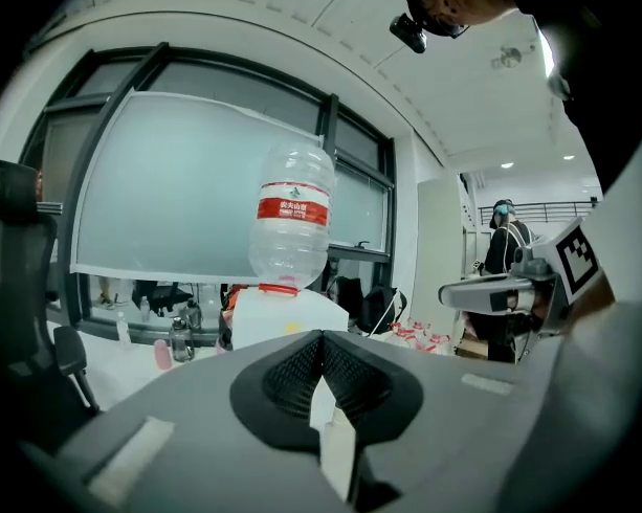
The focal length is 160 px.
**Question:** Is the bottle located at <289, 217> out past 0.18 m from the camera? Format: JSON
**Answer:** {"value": true}

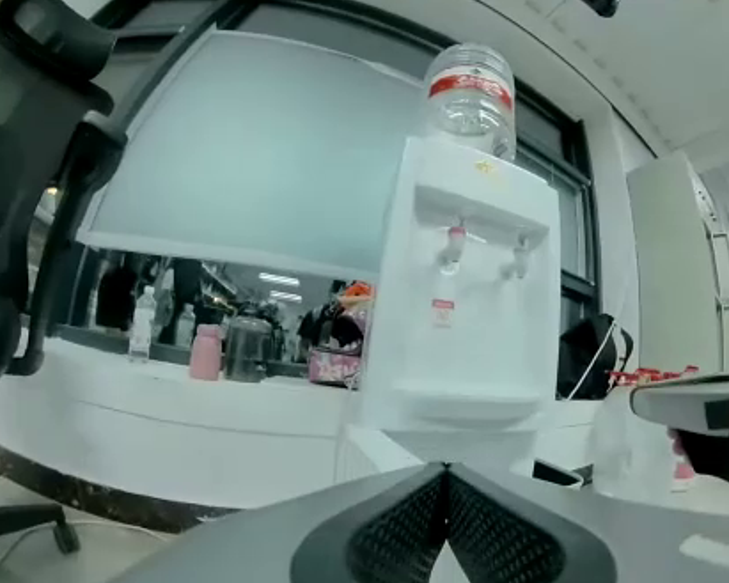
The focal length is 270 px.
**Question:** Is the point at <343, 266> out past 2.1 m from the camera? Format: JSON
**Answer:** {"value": false}

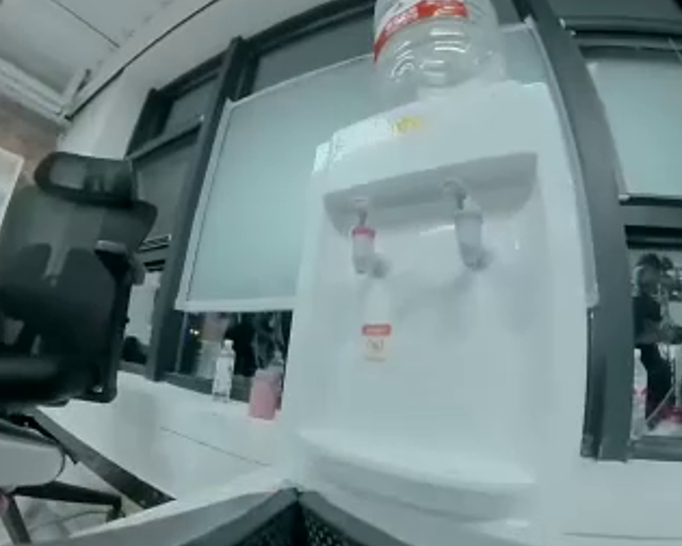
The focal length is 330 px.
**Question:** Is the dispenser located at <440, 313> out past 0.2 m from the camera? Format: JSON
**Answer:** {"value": true}

